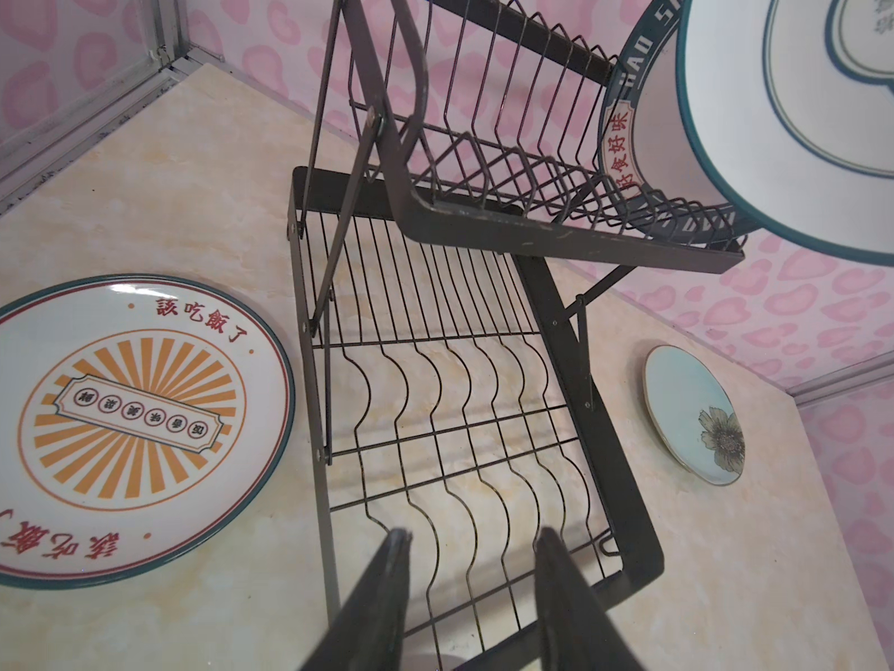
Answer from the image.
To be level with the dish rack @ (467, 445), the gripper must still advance nine inches.
